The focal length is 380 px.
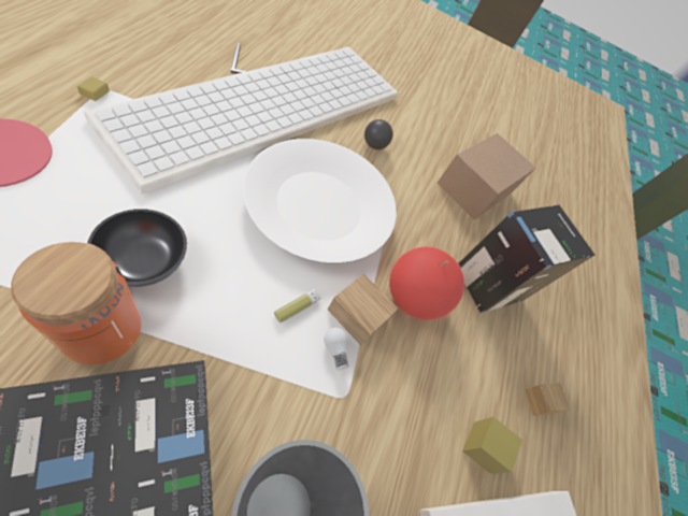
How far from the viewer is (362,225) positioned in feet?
1.573

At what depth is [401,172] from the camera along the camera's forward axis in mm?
560

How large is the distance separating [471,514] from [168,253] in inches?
14.70

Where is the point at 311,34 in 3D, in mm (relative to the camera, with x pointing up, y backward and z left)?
(398, -682, 58)

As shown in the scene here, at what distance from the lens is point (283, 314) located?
38.7cm

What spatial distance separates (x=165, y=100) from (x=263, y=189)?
176 mm

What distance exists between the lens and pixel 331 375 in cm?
37.8

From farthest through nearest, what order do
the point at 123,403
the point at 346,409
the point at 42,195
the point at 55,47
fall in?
the point at 55,47 → the point at 42,195 → the point at 346,409 → the point at 123,403

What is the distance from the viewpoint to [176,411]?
30.6cm

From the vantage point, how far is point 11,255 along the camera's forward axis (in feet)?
1.164

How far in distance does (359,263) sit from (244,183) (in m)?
0.164

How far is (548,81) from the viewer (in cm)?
84.5

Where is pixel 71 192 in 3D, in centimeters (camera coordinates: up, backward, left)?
(6.9, -40.3, 28.7)

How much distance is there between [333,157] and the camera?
0.515m

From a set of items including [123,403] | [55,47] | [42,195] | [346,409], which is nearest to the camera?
[123,403]

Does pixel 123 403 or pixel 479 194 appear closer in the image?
pixel 123 403

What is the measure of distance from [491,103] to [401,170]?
307mm

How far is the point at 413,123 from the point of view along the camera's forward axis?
0.630 m

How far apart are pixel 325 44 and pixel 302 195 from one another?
35.9cm

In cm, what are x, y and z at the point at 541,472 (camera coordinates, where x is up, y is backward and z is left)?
(-21.7, -38.7, -19.9)

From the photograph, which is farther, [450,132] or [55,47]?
[450,132]

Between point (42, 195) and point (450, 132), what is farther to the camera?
point (450, 132)

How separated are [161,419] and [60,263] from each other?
13.9 cm
